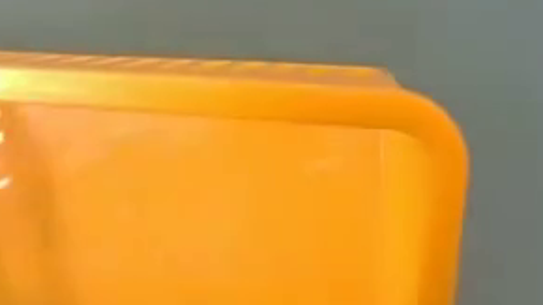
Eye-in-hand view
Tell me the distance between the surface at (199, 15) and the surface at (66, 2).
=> 0.033 meters
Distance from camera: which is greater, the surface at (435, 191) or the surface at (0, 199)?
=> the surface at (0, 199)
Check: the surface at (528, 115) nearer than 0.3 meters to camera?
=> yes
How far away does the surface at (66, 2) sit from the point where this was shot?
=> 0.171 meters
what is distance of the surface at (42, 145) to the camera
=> 0.183 meters
